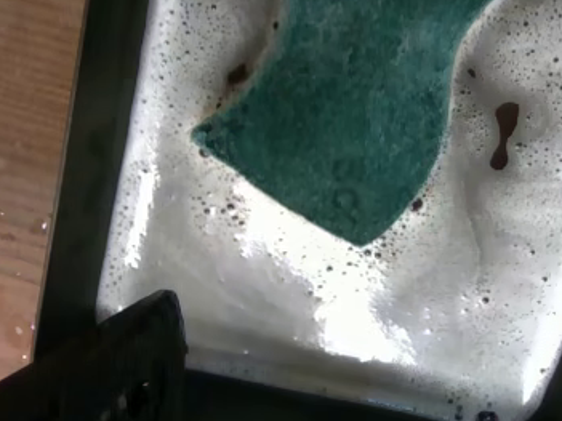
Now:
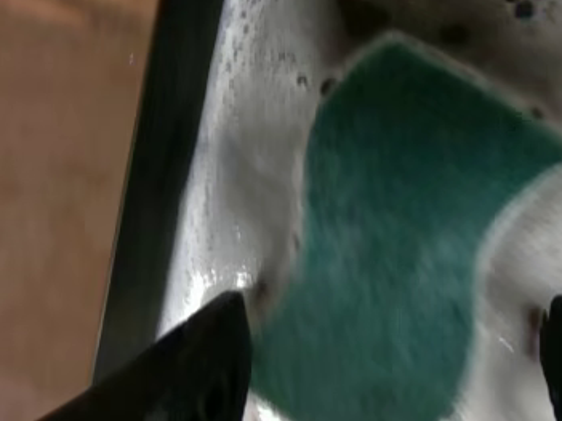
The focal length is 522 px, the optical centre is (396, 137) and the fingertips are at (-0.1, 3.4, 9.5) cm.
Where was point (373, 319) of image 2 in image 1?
[350, 93]
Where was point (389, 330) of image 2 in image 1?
[364, 104]
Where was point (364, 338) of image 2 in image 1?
[339, 110]
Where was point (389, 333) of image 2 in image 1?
[364, 107]
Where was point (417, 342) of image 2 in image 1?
[389, 119]
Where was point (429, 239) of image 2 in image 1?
[411, 21]
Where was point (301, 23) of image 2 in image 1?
out of view
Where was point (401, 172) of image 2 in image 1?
out of view
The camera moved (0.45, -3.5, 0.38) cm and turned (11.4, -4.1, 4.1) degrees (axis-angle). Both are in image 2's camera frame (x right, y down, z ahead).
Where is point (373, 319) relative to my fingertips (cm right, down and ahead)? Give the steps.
Match in image 1: (350, 93)
Lens distortion: small
Without the rotation = (350, 93) rotated by (-11.4, 4.1, -4.1) degrees = (388, 199)
Shift in y = 199 - 319 = -120 px
Pixels from centre = 199 - 137 = 62 px
Depth = (focal length * move down - pixels from centre * move ahead) / shift = (522 * (-3.5) - 62 * 0.38) / (-120) = (-1827 - 23.56) / (-120) = -1850.56 / (-120) = 15.4 cm
Right of the camera = (x - centre x) * depth / focal length = (373 - 396) * 15.4 / 522 = -0.7 cm
Down from the camera = (y - centre y) * depth / focal length = (319 - 137) * 15.4 / 522 = 5.4 cm
From the fingertips = (right, down, depth) - fingertips = (-0.7, 5.4, 15.4) - (-0.1, 3.4, 9.5) = (-0.6, 2.0, 5.9) cm
Would closing now pinch that exact spot? no
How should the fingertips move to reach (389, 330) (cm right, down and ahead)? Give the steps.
Match in image 1: (364, 104)
Lens distortion: small
Without the rotation = (364, 104) rotated by (-11.4, 4.1, -4.1) degrees = (403, 209)
Shift in y = 209 - 330 = -121 px
Pixels from centre = 209 - 137 = 72 px
Depth = (focal length * move down - pixels from centre * move ahead) / shift = (522 * (-3.5) - 72 * 0.38) / (-121) = (-1827 - 27.36) / (-121) = -1854.36 / (-121) = 15.3 cm
Right of the camera = (x - centre x) * depth / focal length = (389 - 396) * 15.3 / 522 = -0.2 cm
Down from the camera = (y - centre y) * depth / focal length = (330 - 137) * 15.3 / 522 = 5.7 cm
From the fingertips = (right, down, depth) - fingertips = (-0.2, 5.7, 15.3) - (-0.1, 3.4, 9.5) = (-0.1, 2.3, 5.8) cm
Would closing now pinch that exact spot? no
